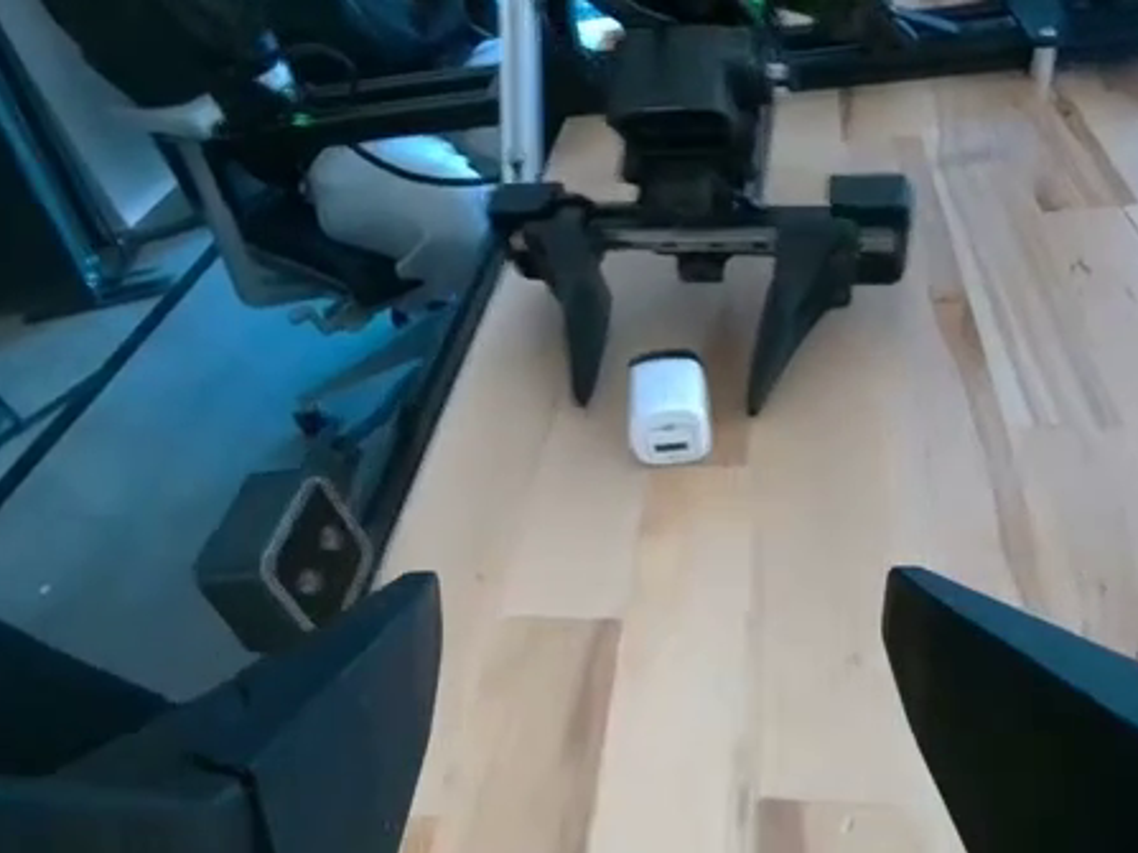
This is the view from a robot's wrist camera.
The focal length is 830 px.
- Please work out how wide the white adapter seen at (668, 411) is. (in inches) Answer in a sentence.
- The white adapter seen at (668, 411) is approximately 1.1 in in width.
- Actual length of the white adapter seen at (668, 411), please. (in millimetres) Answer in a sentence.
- Along its longest axis, the white adapter seen at (668, 411) measures 43 mm.
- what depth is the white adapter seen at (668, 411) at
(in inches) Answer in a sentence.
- Relative to the camera, the white adapter seen at (668, 411) sits at a depth of 11.9 in.
